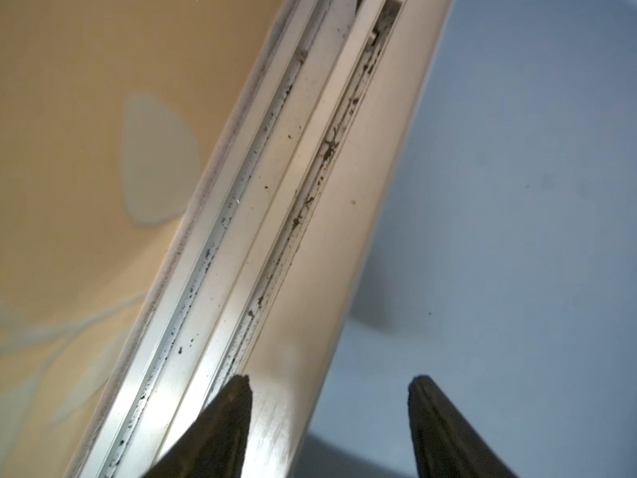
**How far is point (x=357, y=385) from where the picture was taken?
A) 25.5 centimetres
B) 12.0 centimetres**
B) 12.0 centimetres

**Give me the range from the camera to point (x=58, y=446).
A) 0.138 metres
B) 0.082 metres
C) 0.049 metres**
A) 0.138 metres

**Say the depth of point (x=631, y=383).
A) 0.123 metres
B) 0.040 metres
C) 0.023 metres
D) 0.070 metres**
A) 0.123 metres

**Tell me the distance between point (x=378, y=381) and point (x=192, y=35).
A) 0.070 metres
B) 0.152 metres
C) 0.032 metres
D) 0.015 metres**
B) 0.152 metres

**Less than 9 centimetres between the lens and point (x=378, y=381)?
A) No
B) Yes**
A) No

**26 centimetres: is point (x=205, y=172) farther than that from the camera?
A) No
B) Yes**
A) No

